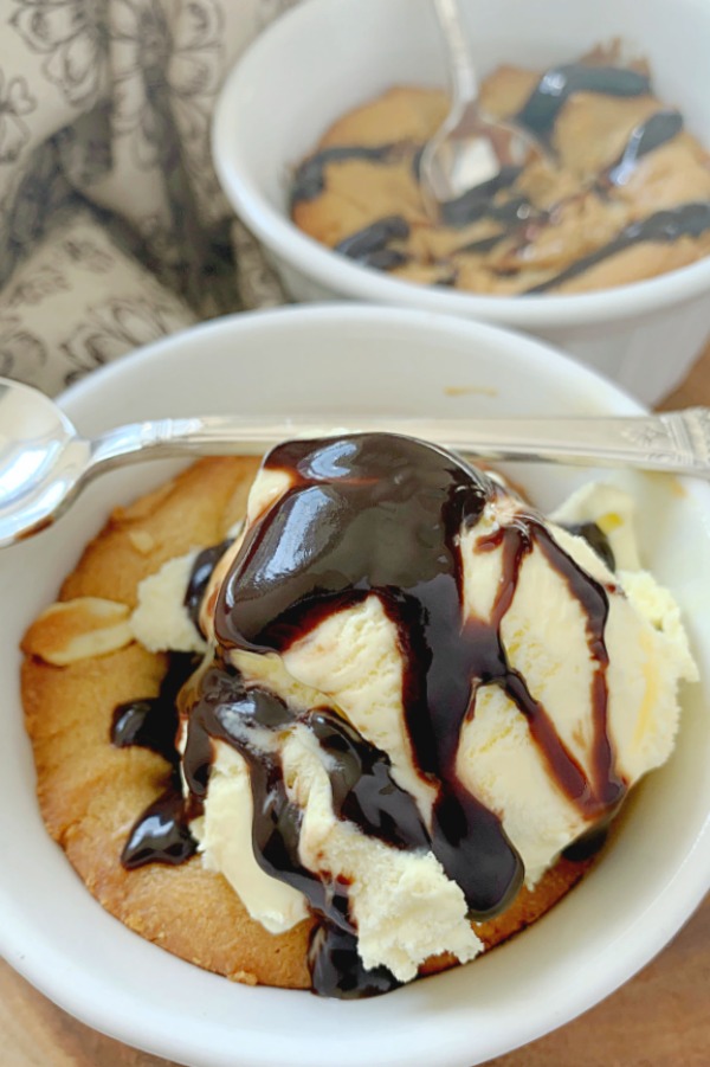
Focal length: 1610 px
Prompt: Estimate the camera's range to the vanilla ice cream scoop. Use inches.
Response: It's roughly 8.9 inches from the lens.

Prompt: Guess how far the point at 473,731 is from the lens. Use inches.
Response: Somewhere near 9.1 inches.

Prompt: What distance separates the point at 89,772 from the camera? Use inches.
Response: Roughly 10.2 inches from the viewpoint.

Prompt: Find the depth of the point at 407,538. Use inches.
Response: It's roughly 8.9 inches from the lens.

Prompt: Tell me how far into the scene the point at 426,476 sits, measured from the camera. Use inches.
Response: 9.2 inches or so.

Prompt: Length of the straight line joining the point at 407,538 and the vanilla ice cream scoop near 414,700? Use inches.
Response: Somewhere around 0.9 inches.

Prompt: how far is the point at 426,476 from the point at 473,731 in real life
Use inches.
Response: That's roughly 1.5 inches.

